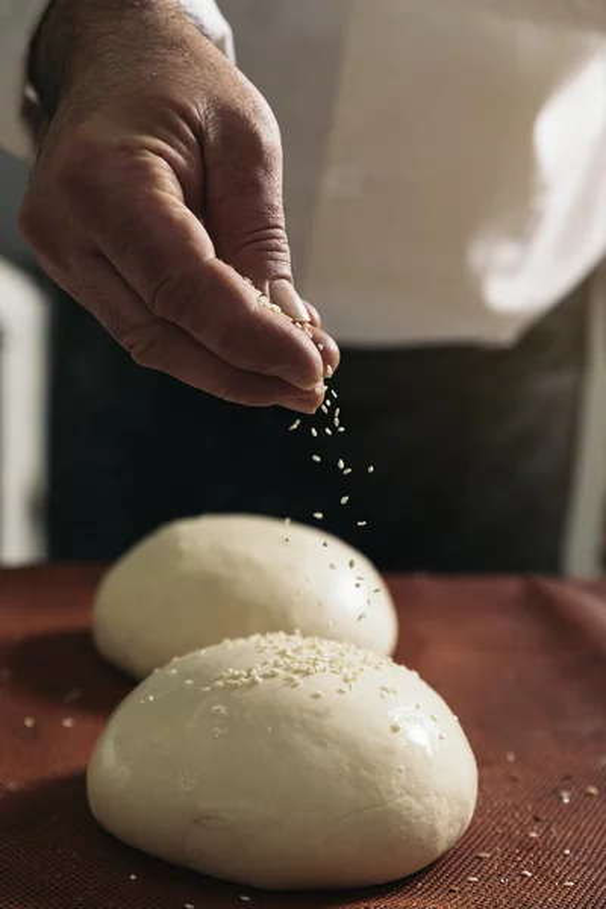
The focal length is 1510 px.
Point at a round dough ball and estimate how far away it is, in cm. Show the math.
Pixel: (285, 767)
Edge pixels: (94, 758), (476, 776)
Apparent size = √((476 − 94)² + (776 − 758)²) = 382 px
Actual size ≈ 11.3 cm
Distance from the camera = focal length × actual size / apparent size = 1510 × 11.3 / 382 = 44.7 cm
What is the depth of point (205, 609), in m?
0.591
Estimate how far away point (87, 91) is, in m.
0.392
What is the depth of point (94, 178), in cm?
37.7
